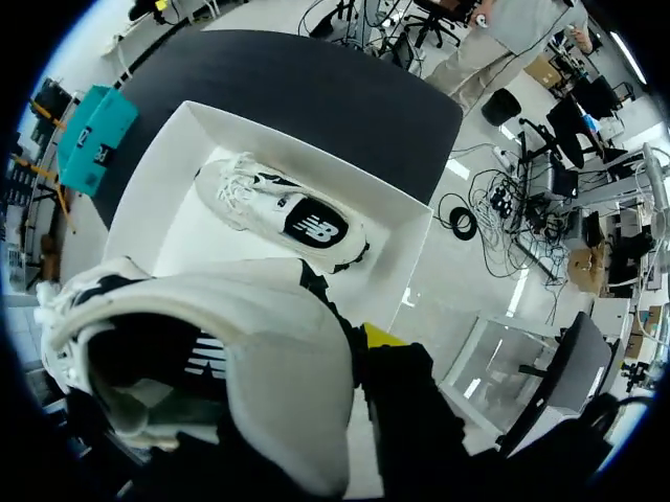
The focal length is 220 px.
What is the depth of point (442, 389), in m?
1.038
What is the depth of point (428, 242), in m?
1.150
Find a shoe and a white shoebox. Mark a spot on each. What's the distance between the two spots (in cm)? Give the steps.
Shoe: at (254, 198), depth ≈ 25.6 cm
White shoebox: at (163, 227), depth ≈ 30.7 cm
Difference across the image ≈ 21.7 cm
Depth difference = 30.7 - 25.6 = 5.1 cm
Distance = sqrt(difference across the image^2 + depth difference^2) = sqrt(21.7^2 + 5.1^2) = 22.3 cm
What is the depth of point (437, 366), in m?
1.096
